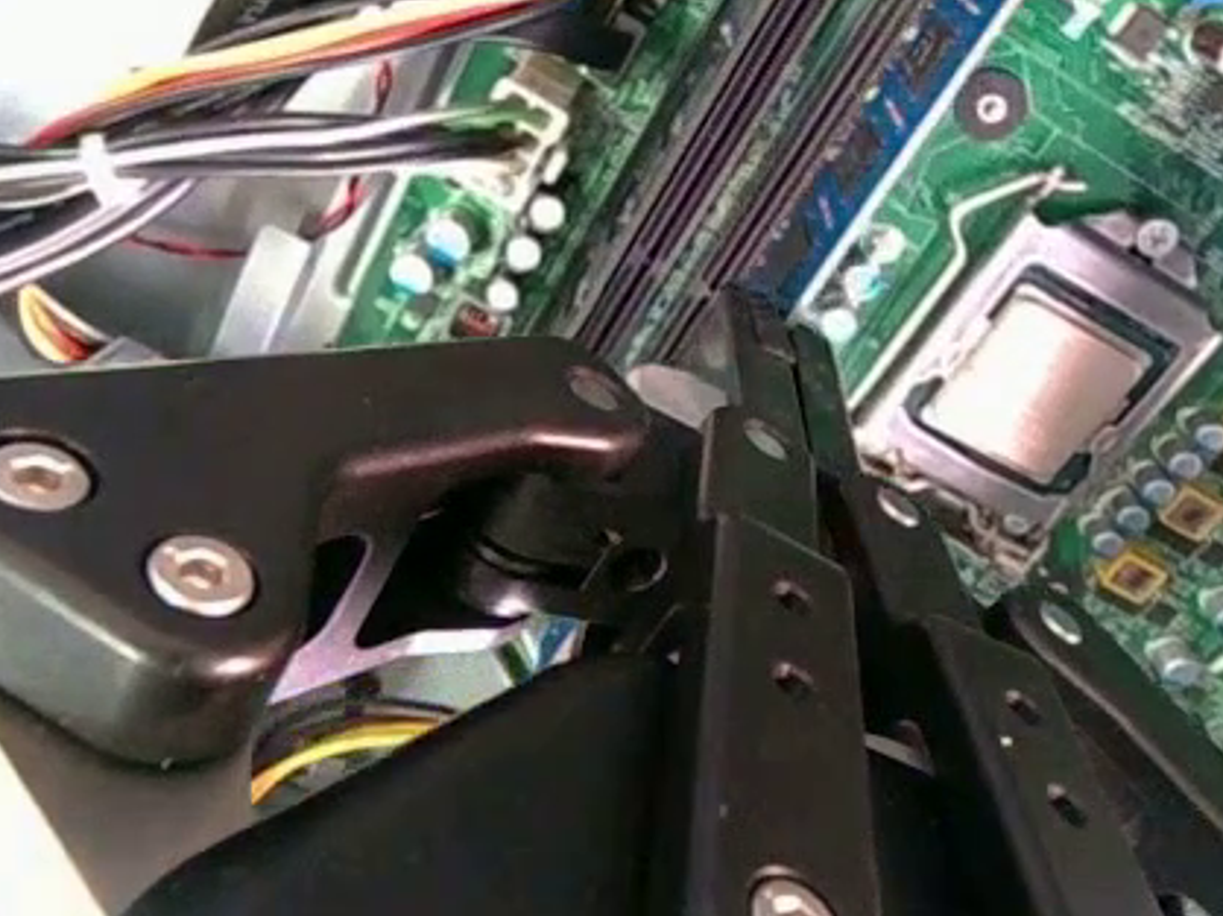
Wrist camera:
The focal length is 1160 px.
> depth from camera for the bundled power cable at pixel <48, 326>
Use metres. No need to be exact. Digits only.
0.20
